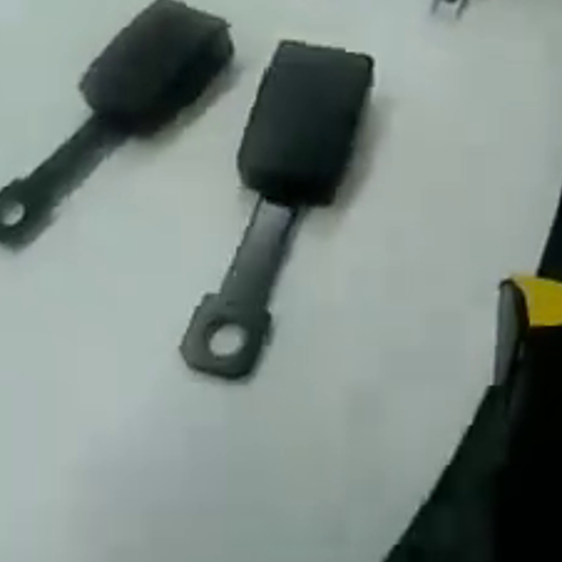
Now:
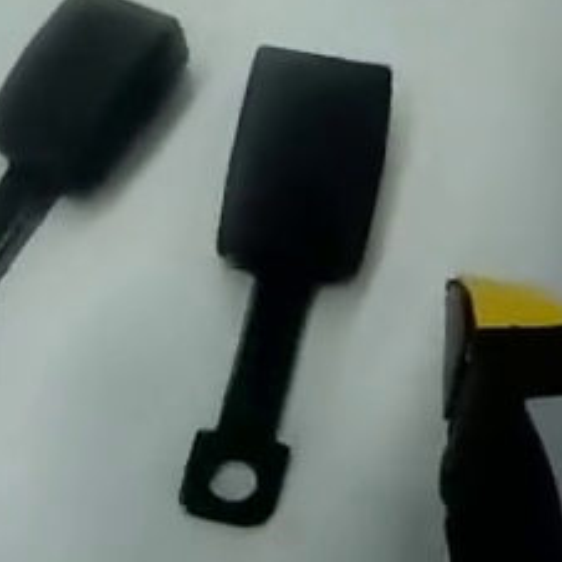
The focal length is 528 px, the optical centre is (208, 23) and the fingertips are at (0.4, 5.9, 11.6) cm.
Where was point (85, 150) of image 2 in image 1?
[152, 106]
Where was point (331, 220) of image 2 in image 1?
[317, 156]
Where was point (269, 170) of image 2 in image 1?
[277, 121]
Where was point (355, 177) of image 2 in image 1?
[338, 129]
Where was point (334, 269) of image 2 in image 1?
[316, 192]
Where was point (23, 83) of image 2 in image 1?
[112, 58]
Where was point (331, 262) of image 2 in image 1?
[312, 179]
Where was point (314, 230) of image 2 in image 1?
[304, 162]
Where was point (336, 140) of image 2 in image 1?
[327, 103]
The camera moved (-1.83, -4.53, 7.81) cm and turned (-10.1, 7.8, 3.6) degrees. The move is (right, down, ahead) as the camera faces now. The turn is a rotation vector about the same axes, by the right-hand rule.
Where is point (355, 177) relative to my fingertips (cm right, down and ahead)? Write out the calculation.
Match in image 1: (338, 129)
Lens distortion: large, but it has little effect on this depth
Without the rotation = (338, 129) rotated by (10.1, -7.8, -3.6) degrees = (265, 27)
Parallax in y = 27 - 177 = -150 px
Pixels from centre = 27 - 23 = 4 px
Depth = (focal length * move down - pixels from centre * move ahead) / parallax = (528 * (-4.53) - 4 * 7.81) / (-150) = (-2391.84 - 31.24) / (-150) = -2423.08 / (-150) = 16.2 cm
Right of the camera: about 4.7 cm
Down from the camera: about 5.0 cm
From the fingertips = (right, down, depth) - fingertips = (4.7, 5.0, 16.2) - (0.4, 5.9, 11.6) = (4.3, -0.9, 4.6) cm
Would closing now pinch that exact spot? no
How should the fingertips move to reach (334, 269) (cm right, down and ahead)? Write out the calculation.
Match in image 1: (316, 192)
Lens distortion: too large to triangulate
Estimated depth: about 14.0 cm
Right of the camera: about 3.7 cm
Down from the camera: about 7.2 cm
From the fingertips = (right, down, depth) - fingertips = (3.7, 7.2, 14.0) - (0.4, 5.9, 11.6) = (3.3, 1.3, 2.4) cm
Would closing now pinch that exact spot? no
